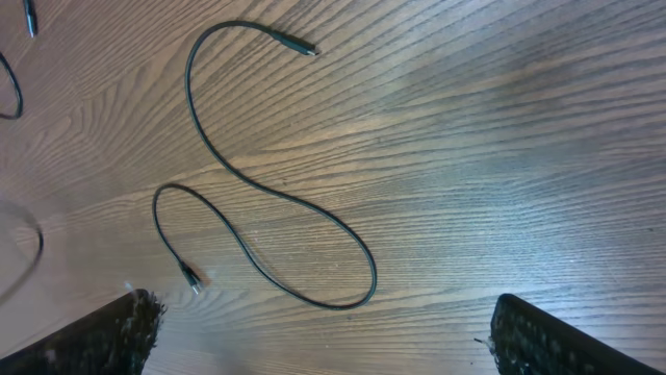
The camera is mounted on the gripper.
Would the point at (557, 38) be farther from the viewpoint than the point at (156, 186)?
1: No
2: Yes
1
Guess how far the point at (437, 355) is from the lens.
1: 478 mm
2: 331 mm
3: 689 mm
2
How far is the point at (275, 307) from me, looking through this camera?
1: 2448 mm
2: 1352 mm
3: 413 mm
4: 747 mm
3
